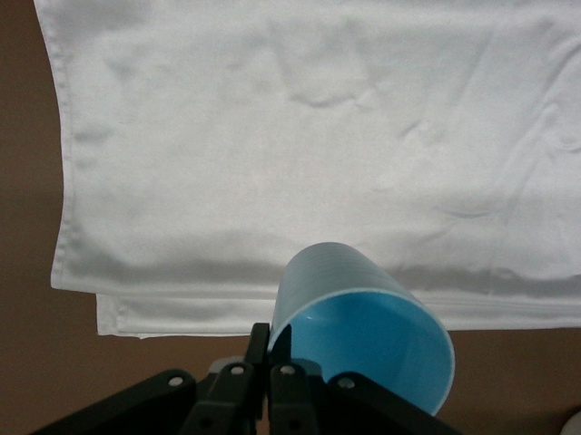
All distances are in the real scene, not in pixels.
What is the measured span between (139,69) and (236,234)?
7.26 inches

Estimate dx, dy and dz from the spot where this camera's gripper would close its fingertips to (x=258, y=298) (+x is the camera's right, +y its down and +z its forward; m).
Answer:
(-0.025, 0.016, 0.191)

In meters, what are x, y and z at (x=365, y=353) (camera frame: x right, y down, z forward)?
(0.040, 0.073, 0.193)

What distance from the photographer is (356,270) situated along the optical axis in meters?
0.158

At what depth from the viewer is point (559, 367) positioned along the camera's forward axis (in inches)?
14.57

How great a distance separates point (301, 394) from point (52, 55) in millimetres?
383

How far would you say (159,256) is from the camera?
0.352 metres

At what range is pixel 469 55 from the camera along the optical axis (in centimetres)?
33.5

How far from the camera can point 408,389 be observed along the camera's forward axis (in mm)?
159

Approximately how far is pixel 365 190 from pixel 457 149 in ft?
0.327

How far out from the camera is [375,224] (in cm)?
35.2

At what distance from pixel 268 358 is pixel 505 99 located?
0.344 metres

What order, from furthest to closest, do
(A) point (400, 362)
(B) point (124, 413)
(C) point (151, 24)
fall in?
1. (C) point (151, 24)
2. (A) point (400, 362)
3. (B) point (124, 413)

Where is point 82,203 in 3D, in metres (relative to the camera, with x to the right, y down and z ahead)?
(-0.212, -0.018, 0.351)

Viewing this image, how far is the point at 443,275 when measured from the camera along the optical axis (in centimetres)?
35.4

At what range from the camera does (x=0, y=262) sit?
360mm

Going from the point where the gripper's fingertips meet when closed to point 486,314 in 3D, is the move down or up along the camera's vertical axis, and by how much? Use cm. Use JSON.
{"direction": "down", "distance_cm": 3.3}

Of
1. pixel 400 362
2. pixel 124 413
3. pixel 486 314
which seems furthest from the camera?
pixel 486 314

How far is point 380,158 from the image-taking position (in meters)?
0.346

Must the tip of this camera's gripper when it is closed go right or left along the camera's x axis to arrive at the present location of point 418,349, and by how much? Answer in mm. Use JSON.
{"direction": "right", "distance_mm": 70}

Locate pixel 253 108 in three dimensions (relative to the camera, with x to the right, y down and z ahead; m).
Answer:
(-0.038, -0.110, 0.341)

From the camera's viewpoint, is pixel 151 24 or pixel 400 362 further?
pixel 151 24

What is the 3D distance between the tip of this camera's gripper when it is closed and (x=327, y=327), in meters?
0.067

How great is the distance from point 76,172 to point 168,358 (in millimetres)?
212

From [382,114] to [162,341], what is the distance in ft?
1.057

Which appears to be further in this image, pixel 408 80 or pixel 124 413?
pixel 408 80

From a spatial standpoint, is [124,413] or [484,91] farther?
[484,91]
